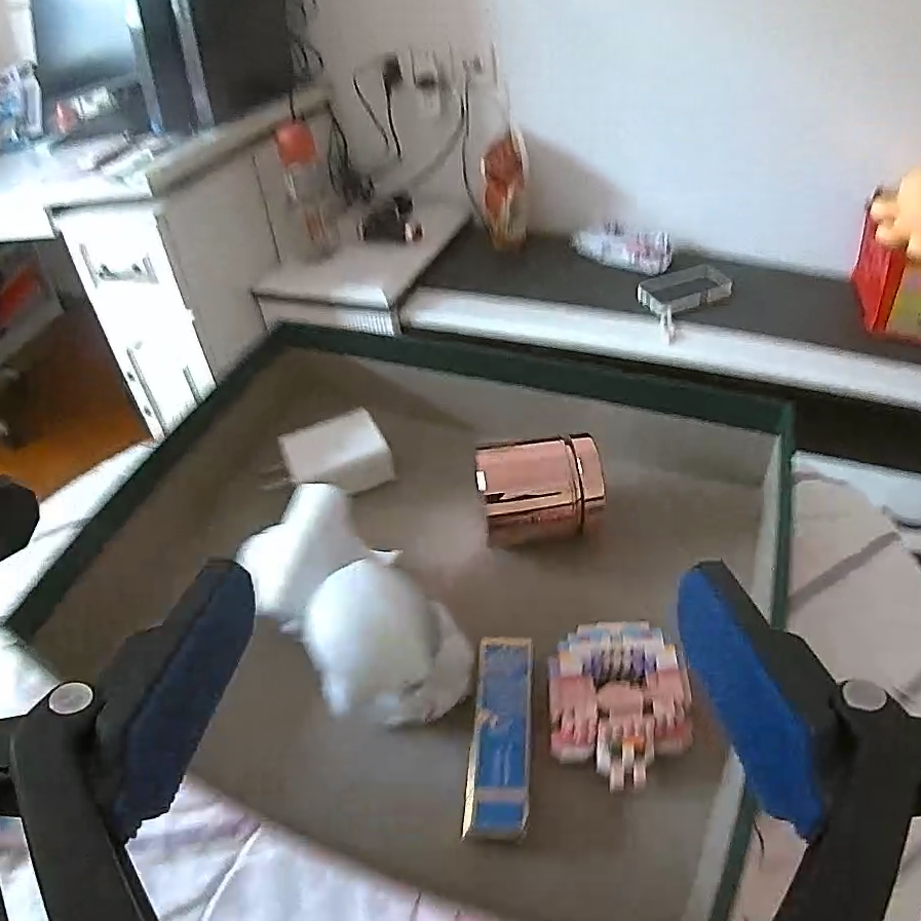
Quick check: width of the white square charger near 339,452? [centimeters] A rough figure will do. Maybe 5cm.
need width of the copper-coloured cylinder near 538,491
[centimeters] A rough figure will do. 5cm or so.
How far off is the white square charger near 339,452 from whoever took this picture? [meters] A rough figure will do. Looks like 0.31m.
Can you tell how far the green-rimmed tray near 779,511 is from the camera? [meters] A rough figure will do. Roughly 0.23m from the viewpoint.
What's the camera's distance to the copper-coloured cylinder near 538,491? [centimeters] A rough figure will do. It's 26cm away.
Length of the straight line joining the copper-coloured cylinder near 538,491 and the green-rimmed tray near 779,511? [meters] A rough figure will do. The distance is about 0.10m.
